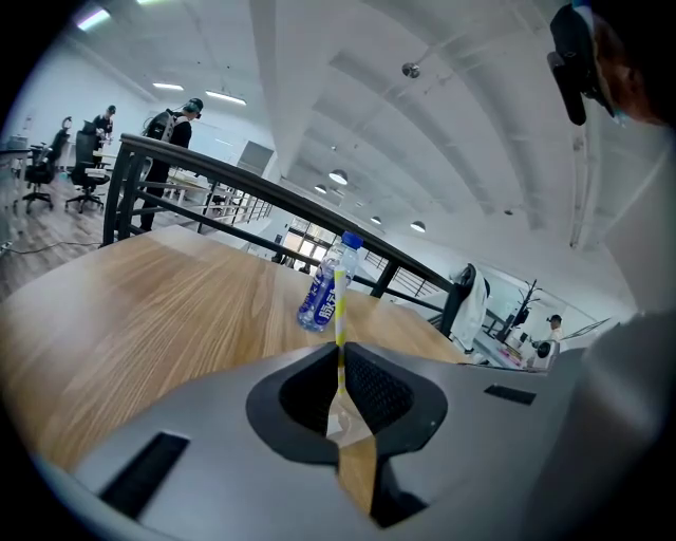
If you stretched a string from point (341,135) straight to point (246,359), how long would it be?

5045mm

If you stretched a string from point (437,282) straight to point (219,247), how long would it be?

1213mm

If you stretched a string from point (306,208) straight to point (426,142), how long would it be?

3882mm

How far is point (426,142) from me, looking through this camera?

2716mm

